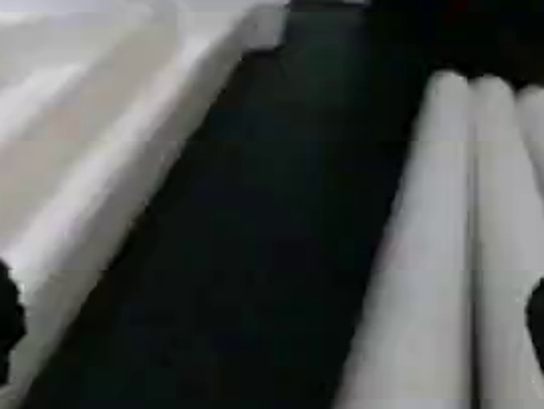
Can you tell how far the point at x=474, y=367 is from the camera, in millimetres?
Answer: Roughly 274 mm from the viewpoint.
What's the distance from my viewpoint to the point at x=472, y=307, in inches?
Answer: Around 12.1 in.
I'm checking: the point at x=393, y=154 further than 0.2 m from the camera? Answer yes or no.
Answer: Yes.
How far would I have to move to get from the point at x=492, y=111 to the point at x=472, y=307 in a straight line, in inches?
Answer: Roughly 8.9 in in a straight line.
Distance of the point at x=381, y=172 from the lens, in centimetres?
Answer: About 48.2 cm.
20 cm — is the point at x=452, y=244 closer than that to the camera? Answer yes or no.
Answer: No.
